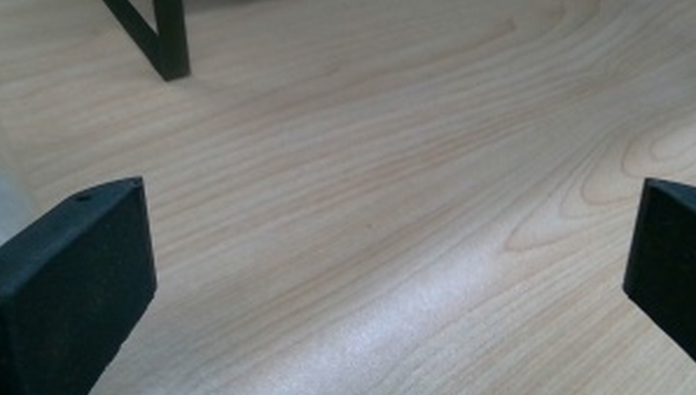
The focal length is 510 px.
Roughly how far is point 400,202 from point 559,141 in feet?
0.341

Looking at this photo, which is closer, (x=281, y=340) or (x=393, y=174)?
(x=281, y=340)

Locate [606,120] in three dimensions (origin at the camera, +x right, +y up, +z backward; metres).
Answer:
(0.147, 0.044, -0.290)

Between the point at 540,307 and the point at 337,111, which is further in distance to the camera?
the point at 337,111

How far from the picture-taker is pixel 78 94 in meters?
0.273

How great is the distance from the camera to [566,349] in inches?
7.20

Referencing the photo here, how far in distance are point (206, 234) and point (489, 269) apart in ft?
0.377

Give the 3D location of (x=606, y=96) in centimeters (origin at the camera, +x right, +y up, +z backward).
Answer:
(15.7, 6.1, -30.8)

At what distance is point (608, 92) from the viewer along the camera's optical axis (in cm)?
31.3

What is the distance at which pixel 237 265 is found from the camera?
0.650 feet

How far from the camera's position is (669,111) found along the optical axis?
0.304 metres

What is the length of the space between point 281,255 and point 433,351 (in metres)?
0.068

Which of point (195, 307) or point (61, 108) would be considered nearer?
point (195, 307)

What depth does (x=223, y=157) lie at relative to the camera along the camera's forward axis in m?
0.242

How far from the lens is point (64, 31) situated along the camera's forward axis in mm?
321

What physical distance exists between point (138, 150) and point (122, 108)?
0.130 feet

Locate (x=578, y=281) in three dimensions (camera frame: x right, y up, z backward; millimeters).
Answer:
(91, -33, -204)

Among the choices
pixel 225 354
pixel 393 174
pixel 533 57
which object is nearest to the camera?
pixel 225 354

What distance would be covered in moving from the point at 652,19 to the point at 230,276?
0.391 m

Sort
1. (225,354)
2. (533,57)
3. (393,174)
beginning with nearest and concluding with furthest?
(225,354)
(393,174)
(533,57)

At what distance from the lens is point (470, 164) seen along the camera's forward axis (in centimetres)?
25.2

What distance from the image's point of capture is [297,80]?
29.6 centimetres

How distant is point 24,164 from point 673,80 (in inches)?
15.03
